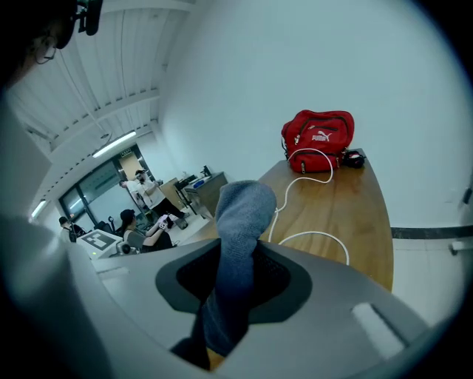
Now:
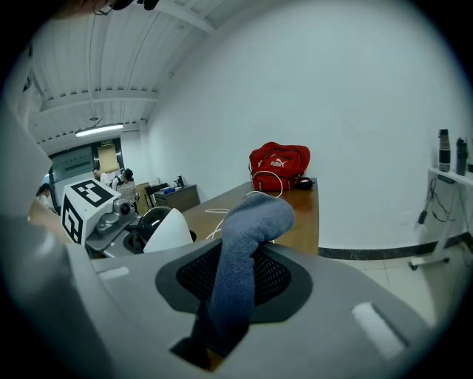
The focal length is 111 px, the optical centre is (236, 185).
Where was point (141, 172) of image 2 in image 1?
[167, 169]
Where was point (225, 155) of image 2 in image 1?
[249, 134]
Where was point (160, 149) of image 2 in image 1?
[178, 144]
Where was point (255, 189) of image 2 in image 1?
[294, 173]
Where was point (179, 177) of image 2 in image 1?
[205, 167]
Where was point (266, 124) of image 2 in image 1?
[292, 90]
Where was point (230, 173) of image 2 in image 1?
[259, 154]
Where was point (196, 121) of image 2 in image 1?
[207, 105]
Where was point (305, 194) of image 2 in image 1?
[357, 172]
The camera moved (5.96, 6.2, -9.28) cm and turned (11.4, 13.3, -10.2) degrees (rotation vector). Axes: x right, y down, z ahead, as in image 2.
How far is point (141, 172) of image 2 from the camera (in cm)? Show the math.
Match in image 1: (167, 169)
Lens distortion: too large to triangulate
Depth ≈ 308.7 cm
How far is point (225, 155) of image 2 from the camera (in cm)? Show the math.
Match in image 1: (249, 134)
Lens distortion: small
With the camera's turn undone = (249, 134) rotated by (-11.4, -13.3, 10.2) degrees = (229, 160)
Parallax in y = 160 − 155 = 5 px, too small to triangulate
Depth ≈ 114.9 cm
